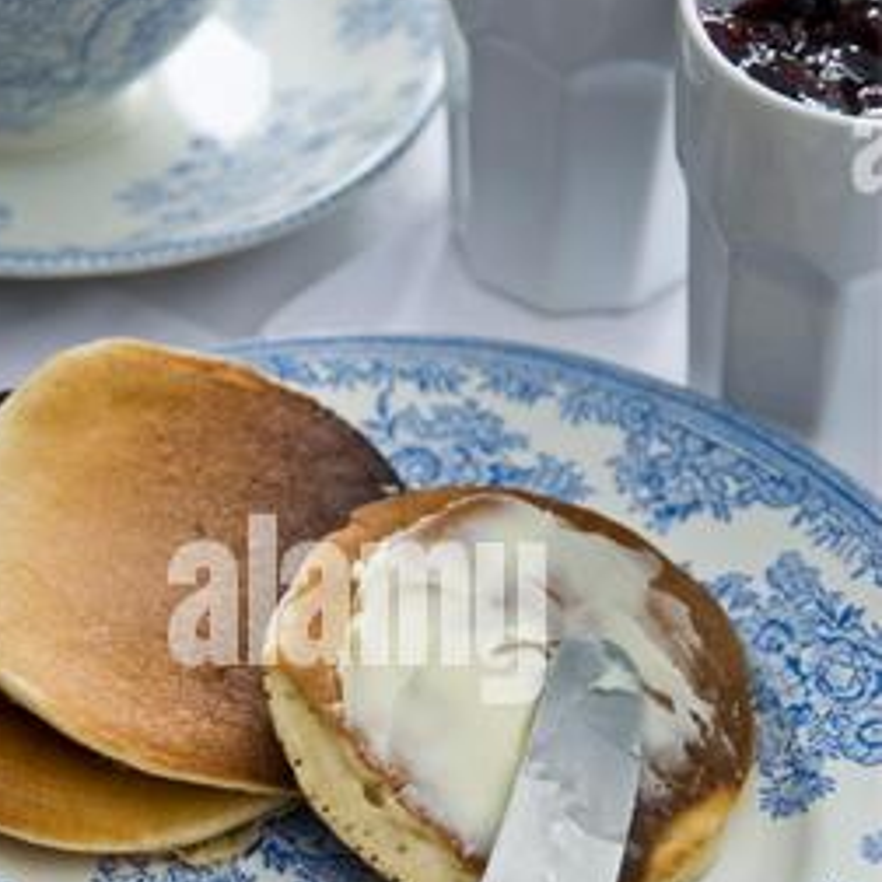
The pancake with butter spread near 481,691 vs point 341,127, which is nearer the lens?
Answer: pancake with butter spread near 481,691
What's the depth of the golden brown pancake near 414,831 in this frame in mm? Digits only.
Answer: 740
Distance of point 621,638 from camera < 1100 mm?
Answer: Yes
what is distance of point 215,624 to the camera
Give it in mm. Digits only.
Answer: 784
What depth does the camera see point 582,274 at in mm? Digits only.
Answer: 899
what is distance between the golden brown pancake near 414,831 and the pancake with butter spread near 481,691
Give it in mm. Digits only.
Answer: 33
